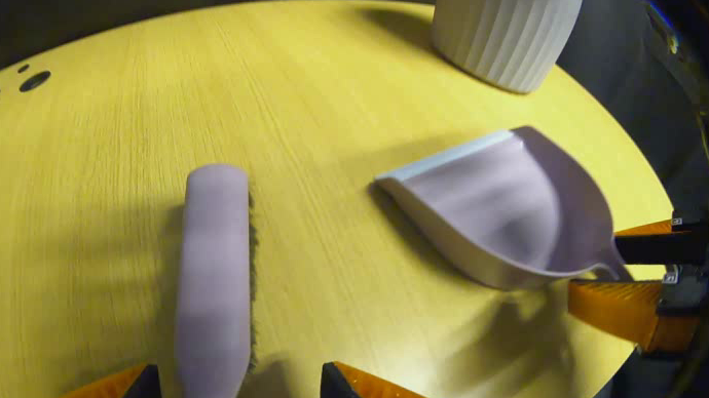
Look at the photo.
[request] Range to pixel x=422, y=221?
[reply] About 0.235 m.
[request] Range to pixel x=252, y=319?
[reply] About 0.177 m.
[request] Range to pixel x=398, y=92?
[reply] About 0.340 m.
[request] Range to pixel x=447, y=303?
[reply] About 0.211 m.
